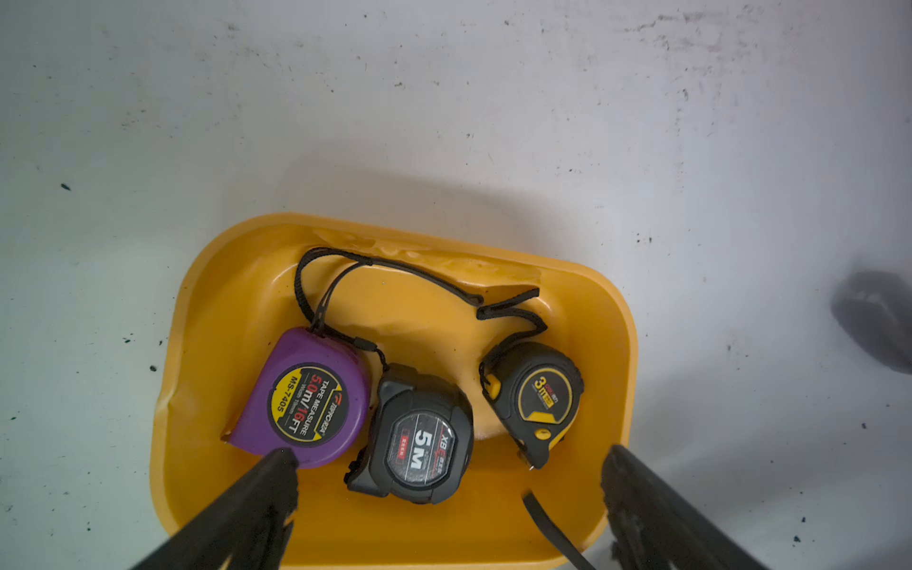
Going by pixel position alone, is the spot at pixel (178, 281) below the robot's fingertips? No.
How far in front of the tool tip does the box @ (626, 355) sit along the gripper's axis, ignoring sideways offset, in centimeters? Still 8.9 cm.
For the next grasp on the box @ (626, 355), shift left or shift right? It's right for the box @ (626, 355).
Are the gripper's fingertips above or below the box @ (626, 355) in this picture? In the picture, the gripper's fingertips are below the box @ (626, 355).
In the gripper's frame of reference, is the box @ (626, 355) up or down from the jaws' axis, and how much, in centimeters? The gripper should go 3.5 cm down.
